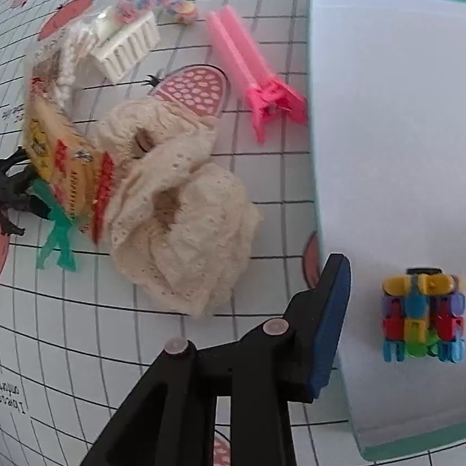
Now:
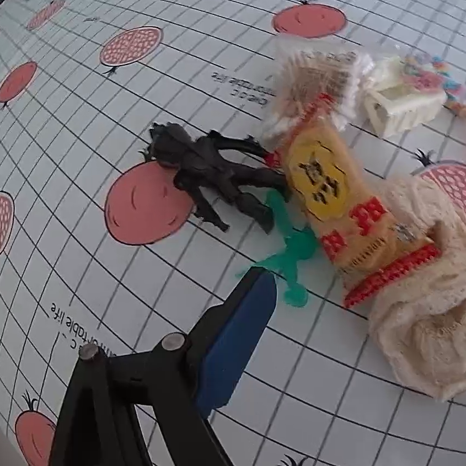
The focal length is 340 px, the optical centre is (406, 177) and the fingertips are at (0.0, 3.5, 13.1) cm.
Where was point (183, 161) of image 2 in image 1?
out of view
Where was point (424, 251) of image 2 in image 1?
[107, 164]
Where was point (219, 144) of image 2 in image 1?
[4, 167]
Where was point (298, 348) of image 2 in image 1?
[92, 309]
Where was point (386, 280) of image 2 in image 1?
[102, 209]
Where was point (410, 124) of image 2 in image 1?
[135, 57]
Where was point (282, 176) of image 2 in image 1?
[35, 164]
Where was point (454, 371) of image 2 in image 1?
[187, 278]
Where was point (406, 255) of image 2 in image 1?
[100, 176]
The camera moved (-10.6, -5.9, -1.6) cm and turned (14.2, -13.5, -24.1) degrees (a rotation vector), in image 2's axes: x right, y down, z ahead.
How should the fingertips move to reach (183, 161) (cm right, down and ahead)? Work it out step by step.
Same point in image 1: out of view, so can't triangulate
Estimated depth ≈ 16.7 cm
Right of the camera ≈ -13.0 cm
Down from the camera ≈ -0.9 cm
From the fingertips = (right, down, depth) - fingertips = (-13.0, -0.9, 16.7) - (0.0, 3.5, 13.1) = (-13.0, -4.4, 3.6) cm
Between the fingers? no
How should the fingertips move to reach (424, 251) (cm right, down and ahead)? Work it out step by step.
Same point in image 1: (107, 164)
Lens distortion: too large to triangulate
Estimated depth ≈ 15.4 cm
Right of the camera = (x - centre x) × depth / focal length = (424 - 406) × 15.4 / 340 = 0.8 cm
Down from the camera = (y - centre y) × depth / focal length = (251 - 177) × 15.4 / 340 = 3.4 cm
From the fingertips = (right, down, depth) - fingertips = (0.8, 3.4, 15.4) - (0.0, 3.5, 13.1) = (0.8, -0.1, 2.3) cm
Between the fingers? no
